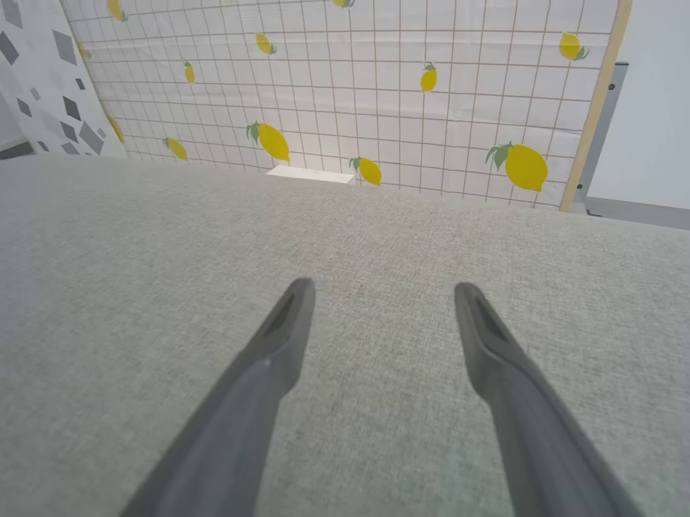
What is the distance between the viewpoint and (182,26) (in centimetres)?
81.3

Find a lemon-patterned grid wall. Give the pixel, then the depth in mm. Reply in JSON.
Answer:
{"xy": [378, 94], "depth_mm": 715}

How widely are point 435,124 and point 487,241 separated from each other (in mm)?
561

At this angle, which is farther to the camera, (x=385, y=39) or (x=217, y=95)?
(x=217, y=95)

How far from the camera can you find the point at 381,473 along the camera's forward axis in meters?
0.11

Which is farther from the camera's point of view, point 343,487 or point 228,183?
point 228,183

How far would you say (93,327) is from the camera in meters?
0.17

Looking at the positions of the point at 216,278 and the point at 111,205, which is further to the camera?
the point at 111,205

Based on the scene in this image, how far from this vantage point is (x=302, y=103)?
2.621 ft

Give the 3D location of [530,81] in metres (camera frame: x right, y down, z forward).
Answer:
(0.320, -0.306, 0.586)

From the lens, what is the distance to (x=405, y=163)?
0.77 m

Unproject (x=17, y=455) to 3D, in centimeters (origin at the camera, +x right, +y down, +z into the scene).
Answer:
(-11.1, 6.7, 12.3)

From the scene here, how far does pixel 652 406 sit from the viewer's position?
0.11 meters

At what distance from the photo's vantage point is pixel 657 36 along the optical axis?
59.9cm

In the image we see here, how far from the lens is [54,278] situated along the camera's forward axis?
20.7 cm

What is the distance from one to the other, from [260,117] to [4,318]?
2.554 feet

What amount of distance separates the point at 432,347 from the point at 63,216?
286 millimetres

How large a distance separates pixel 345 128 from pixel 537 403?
31.14 inches
